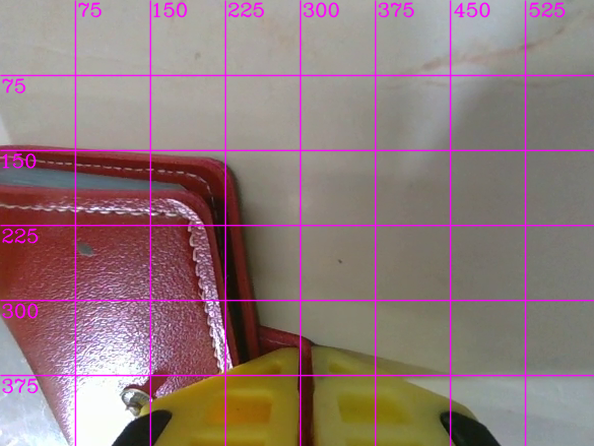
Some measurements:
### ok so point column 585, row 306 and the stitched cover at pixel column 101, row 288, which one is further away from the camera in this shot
stitched cover at pixel column 101, row 288

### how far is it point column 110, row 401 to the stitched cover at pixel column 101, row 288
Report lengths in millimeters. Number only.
44

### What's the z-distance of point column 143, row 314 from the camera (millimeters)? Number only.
86

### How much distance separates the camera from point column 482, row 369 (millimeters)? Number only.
74

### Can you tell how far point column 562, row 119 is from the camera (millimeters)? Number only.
51

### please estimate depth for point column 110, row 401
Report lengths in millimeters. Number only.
111

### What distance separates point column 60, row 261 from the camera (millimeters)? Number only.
85

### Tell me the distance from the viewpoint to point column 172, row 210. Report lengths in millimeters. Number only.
71

